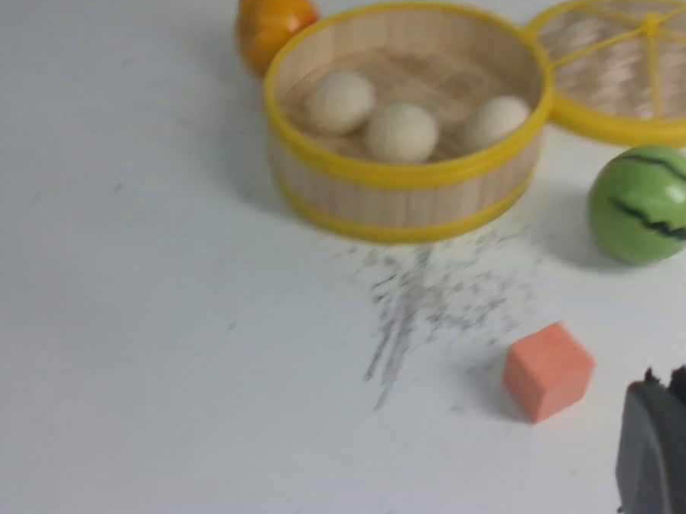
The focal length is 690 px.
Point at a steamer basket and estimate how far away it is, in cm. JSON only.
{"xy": [443, 56], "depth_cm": 62.4}
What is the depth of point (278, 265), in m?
0.50
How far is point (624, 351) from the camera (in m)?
0.44
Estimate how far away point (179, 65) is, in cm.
68.7
